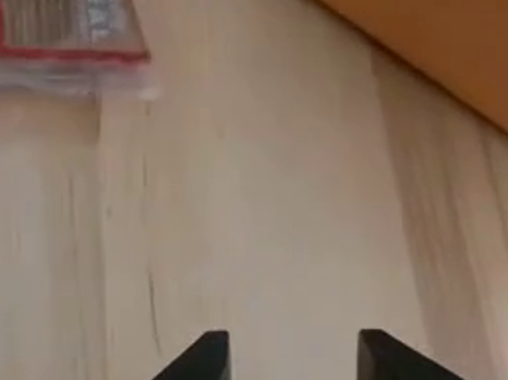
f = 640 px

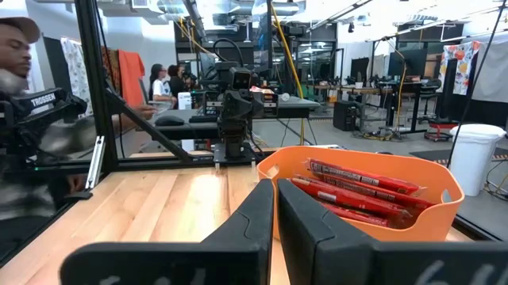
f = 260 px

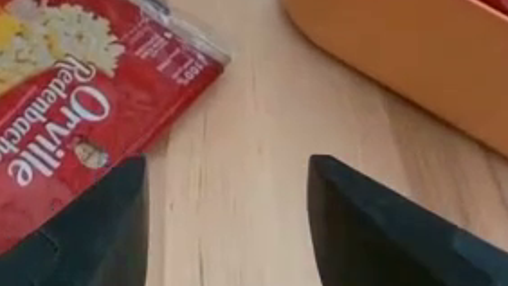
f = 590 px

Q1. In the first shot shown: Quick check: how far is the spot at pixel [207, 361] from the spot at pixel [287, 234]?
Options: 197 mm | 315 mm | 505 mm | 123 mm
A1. 123 mm

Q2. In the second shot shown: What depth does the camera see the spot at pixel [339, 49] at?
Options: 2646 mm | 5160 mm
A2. 5160 mm

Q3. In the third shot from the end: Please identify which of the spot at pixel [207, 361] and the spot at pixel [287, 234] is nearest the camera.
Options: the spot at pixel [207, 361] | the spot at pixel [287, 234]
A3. the spot at pixel [207, 361]

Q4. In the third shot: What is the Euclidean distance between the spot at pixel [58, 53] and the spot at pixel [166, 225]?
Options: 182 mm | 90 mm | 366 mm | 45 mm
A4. 90 mm

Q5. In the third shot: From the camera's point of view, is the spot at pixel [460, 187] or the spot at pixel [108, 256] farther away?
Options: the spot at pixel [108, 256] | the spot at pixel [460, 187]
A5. the spot at pixel [460, 187]

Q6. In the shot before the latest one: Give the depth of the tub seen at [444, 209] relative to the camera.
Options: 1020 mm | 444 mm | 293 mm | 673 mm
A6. 293 mm

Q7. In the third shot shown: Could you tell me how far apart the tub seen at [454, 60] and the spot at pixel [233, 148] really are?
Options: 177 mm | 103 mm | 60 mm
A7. 103 mm

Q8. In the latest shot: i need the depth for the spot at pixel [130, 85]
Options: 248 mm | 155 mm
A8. 248 mm

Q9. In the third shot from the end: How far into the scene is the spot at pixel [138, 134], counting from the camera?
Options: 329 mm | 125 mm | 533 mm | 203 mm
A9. 203 mm

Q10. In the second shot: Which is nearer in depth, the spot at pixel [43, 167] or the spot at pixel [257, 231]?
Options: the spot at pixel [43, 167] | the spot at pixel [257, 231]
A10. the spot at pixel [257, 231]

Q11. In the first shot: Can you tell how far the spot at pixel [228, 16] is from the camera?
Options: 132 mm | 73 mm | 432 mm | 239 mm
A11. 239 mm

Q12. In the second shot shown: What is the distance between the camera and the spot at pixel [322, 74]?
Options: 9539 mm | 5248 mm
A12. 5248 mm

